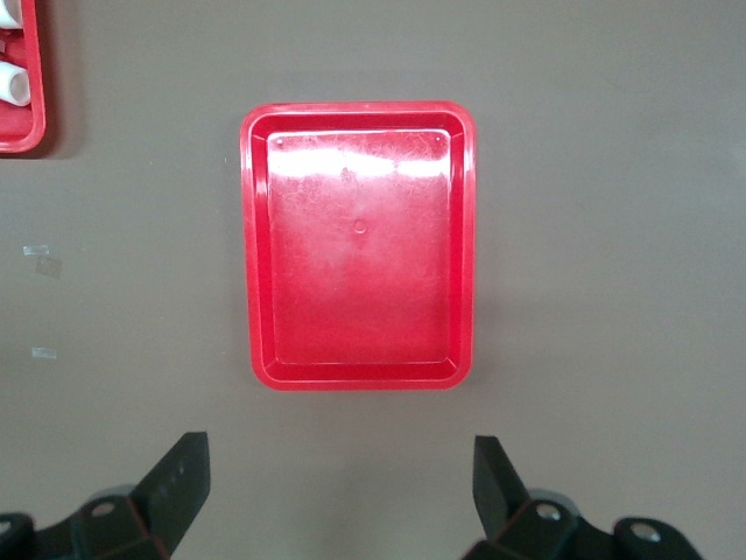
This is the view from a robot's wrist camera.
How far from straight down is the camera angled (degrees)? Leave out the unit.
8
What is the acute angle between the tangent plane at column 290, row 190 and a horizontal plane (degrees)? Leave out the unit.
0
